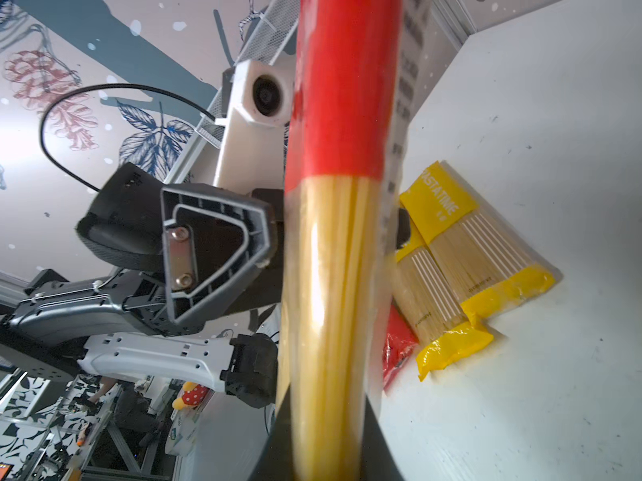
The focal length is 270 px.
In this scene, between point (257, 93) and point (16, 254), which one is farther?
point (16, 254)

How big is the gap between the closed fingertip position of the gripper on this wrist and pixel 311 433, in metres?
0.046

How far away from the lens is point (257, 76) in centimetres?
16.4

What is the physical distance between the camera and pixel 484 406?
26.5 centimetres

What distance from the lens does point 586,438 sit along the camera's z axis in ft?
0.669

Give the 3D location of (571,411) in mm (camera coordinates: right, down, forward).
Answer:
(201, 129, 216)

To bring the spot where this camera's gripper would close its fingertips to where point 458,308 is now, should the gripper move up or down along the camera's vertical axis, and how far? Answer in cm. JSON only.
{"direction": "down", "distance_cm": 2.4}

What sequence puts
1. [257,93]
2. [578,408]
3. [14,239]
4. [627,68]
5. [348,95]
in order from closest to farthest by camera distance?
[348,95], [257,93], [578,408], [627,68], [14,239]

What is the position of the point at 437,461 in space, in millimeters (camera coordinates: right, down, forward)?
(118, 210, 275)

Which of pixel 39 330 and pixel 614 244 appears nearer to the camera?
pixel 614 244

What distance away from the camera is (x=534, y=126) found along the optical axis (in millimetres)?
365

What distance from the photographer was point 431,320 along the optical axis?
32.5 centimetres

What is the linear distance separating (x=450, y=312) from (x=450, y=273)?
4.6 centimetres

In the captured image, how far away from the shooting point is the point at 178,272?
0.438 feet

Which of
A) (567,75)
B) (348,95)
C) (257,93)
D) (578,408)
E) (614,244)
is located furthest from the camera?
(567,75)

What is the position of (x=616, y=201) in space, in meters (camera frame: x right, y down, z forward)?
(0.283, -0.036, 0.254)

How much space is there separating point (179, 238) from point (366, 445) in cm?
11.8

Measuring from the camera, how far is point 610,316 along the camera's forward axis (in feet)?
0.731

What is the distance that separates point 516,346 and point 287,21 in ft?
2.011

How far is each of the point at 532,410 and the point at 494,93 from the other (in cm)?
45.0

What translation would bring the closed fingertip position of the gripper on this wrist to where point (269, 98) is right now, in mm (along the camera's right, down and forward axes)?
(-33, -134, 77)

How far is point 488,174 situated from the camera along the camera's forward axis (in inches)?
15.31

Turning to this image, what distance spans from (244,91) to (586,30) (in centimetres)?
50.4

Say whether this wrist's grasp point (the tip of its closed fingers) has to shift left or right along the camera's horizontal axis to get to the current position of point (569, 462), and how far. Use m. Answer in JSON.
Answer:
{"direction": "right", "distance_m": 0.189}

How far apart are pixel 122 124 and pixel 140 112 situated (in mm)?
40

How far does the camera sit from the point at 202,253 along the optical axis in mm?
137

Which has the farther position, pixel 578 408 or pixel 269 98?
pixel 578 408
